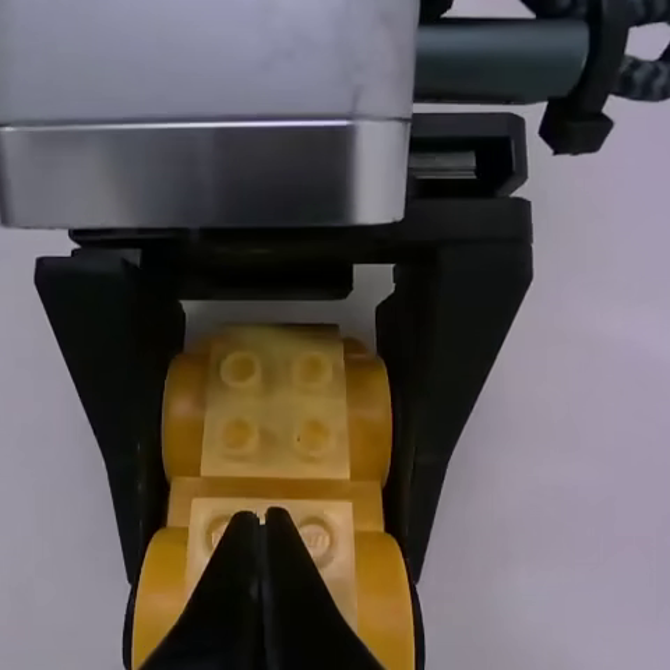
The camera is 151mm above the tabletop.
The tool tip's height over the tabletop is 52mm.
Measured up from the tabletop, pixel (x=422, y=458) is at 38mm.
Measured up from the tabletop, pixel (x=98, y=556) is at 0mm.
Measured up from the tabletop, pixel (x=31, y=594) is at 0mm.
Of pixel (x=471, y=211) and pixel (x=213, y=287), pixel (x=213, y=287) is lower.
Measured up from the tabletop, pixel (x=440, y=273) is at 69mm.
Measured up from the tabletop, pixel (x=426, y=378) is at 52mm.
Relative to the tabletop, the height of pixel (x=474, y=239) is 74mm.
